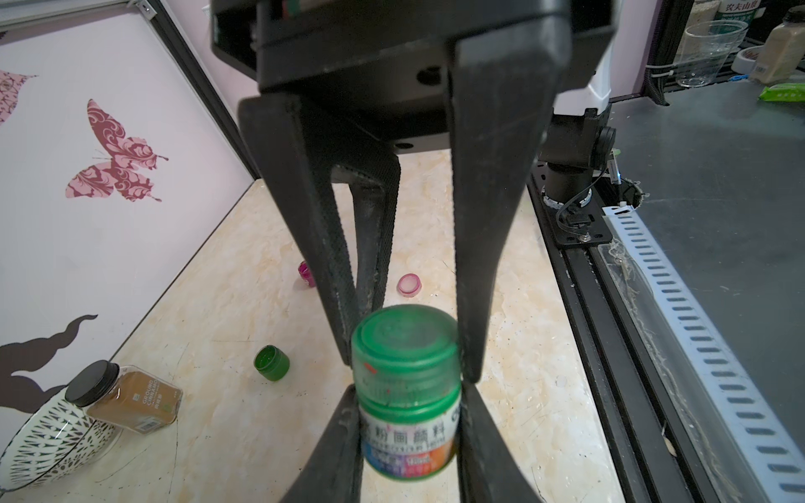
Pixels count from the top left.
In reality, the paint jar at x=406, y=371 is 2.9 centimeters wide.
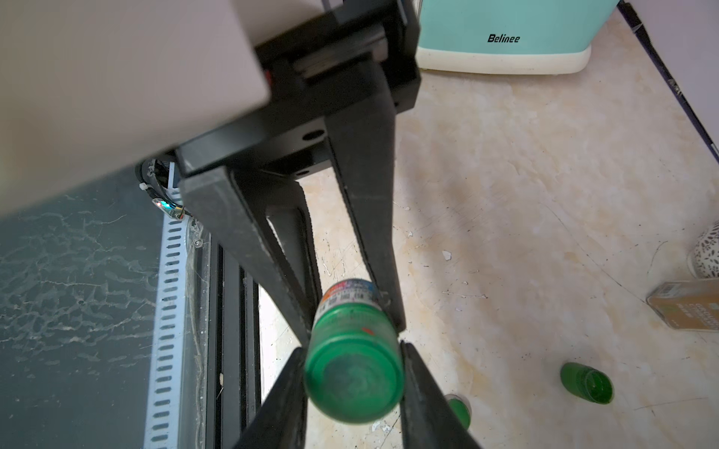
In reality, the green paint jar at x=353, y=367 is 2.9 centimeters wide.
